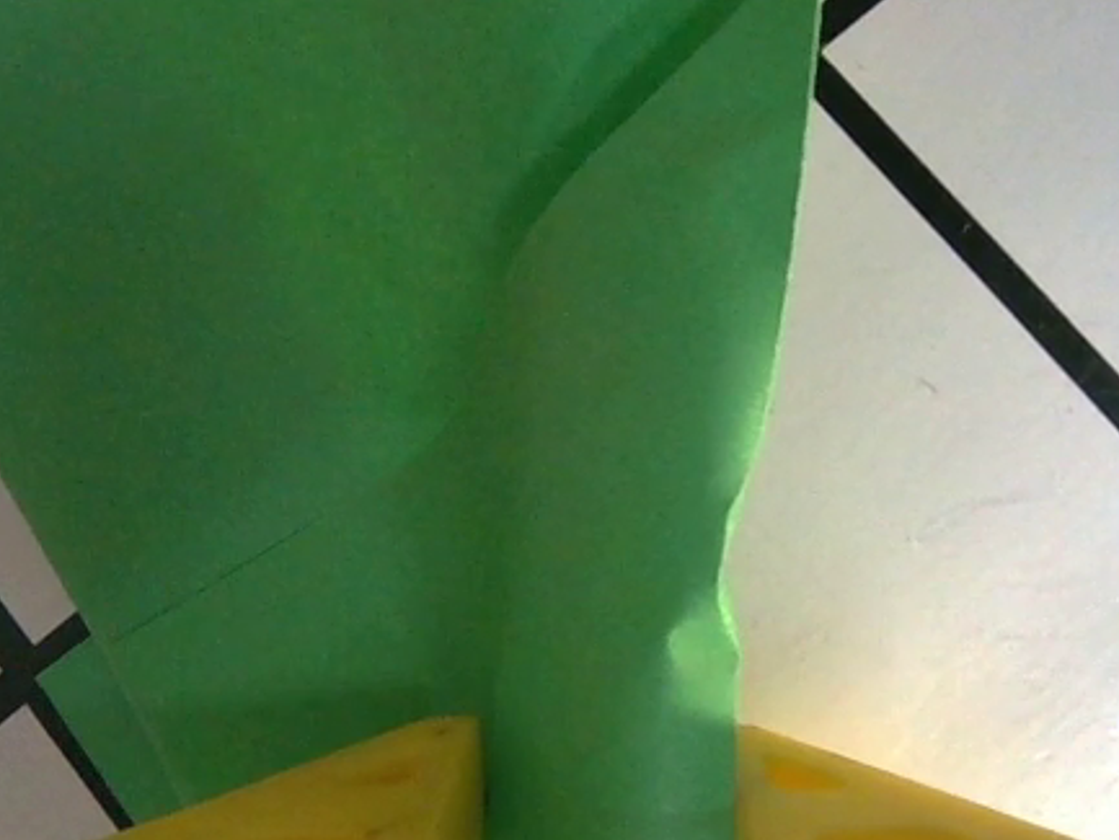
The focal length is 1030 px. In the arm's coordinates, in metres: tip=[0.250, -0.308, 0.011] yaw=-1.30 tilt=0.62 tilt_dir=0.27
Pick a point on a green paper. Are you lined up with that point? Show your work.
Green paper: pixel (311, 148)
Where the gripper would land if lowered vertically: (589, 773)
Error right in the picture ~ -0.028 m
Error up in the picture ~ 0.061 m
Picture right, in the arm's axes = (cos(yaw), sin(yaw)) = (cos(-1.30), sin(-1.30)) = (0.267, -0.964)
Picture up, in the arm's axes = (-sin(yaw), cos(yaw)) = (0.964, 0.267)
Move = error right * picture right + error up * picture up = -0.028 * (0.267, -0.964) + 0.061 * (0.964, 0.267) = (0.051, 0.043) m
Target = tip + move = (0.250, -0.308) + (0.051, 0.043) = (0.301, -0.265) m
Length of the move = sqrt(0.051**2 + 0.043**2) = 0.067 m
Lined up (within 0.02 m)? 0.067 >= 0.02, so no
